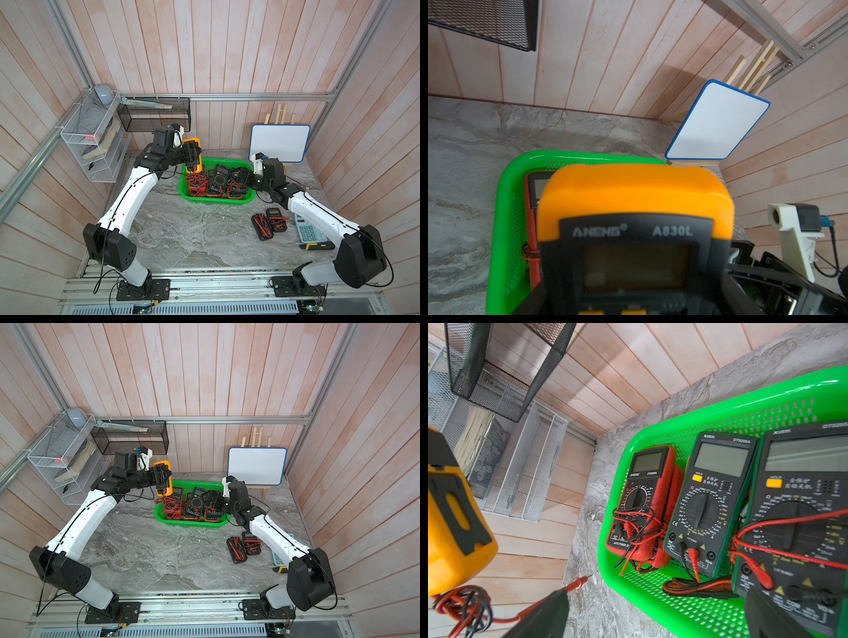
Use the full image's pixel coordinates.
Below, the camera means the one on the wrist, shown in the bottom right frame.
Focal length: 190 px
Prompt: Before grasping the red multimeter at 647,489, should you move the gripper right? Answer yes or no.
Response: no

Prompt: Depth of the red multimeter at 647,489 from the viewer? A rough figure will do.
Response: 316 mm

